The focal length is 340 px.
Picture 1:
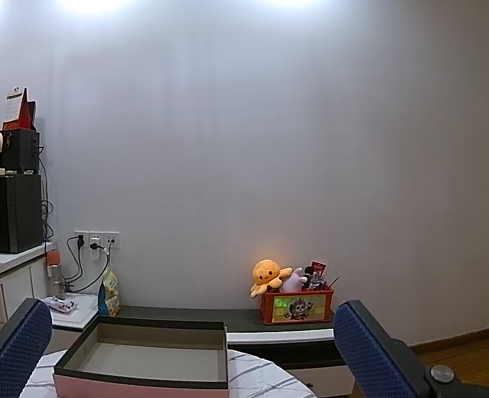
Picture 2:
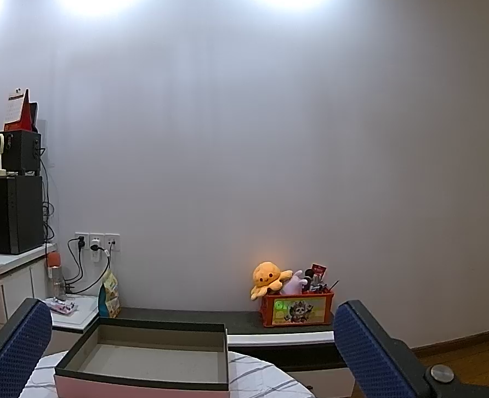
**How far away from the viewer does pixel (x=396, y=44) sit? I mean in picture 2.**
Roughly 1.72 m from the viewpoint.

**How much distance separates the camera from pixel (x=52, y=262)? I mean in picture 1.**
Somewhere near 1.42 m.

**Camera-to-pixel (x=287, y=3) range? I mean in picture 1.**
Depth: 1.64 m.

